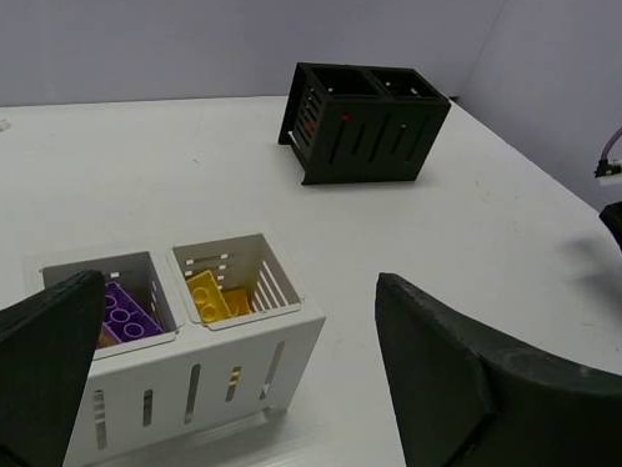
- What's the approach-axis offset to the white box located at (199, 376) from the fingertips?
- 47 millimetres in the pointing direction.
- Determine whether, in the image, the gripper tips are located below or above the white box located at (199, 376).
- In the image, the gripper tips are above the white box located at (199, 376).
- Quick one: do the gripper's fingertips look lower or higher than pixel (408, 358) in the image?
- In the image, the gripper's fingertips appear higher than pixel (408, 358).
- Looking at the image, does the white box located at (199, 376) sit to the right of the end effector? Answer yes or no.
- no
